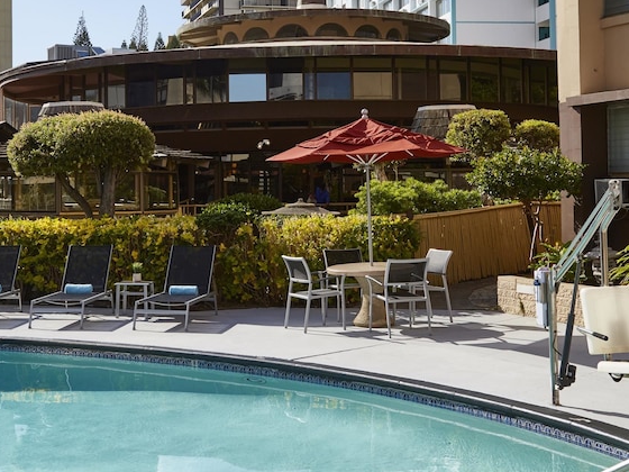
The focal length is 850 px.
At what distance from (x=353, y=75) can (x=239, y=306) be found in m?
20.9

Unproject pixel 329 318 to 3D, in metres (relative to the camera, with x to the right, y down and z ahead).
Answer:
(0.19, 1.11, 11.48)

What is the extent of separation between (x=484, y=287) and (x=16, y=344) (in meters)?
7.86

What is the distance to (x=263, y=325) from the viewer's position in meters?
10.9

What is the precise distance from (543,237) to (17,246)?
10.2m

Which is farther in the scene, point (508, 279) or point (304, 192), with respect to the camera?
point (304, 192)

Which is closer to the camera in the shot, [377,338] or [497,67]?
[377,338]

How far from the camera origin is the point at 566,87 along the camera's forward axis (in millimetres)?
13005

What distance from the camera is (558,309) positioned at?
11.0 metres

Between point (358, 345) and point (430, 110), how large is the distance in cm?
1842

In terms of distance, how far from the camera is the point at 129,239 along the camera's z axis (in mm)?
12359

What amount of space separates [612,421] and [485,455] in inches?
36.2

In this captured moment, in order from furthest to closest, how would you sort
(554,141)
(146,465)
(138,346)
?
(554,141) > (138,346) > (146,465)

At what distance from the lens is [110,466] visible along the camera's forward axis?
6.00 meters

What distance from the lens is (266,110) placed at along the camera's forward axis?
31812mm

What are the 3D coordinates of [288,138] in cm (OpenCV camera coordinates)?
(-100, -364, 3177)

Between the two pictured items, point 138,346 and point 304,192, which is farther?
point 304,192

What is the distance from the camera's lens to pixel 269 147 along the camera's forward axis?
1258 inches

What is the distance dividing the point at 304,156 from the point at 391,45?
2184cm

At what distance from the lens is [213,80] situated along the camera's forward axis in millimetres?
31929

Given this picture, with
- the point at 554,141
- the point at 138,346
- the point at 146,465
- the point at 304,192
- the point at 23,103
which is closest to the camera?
the point at 146,465

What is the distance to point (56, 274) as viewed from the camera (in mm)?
12646

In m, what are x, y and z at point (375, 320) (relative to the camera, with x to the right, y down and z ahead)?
(0.75, 1.06, 10.72)
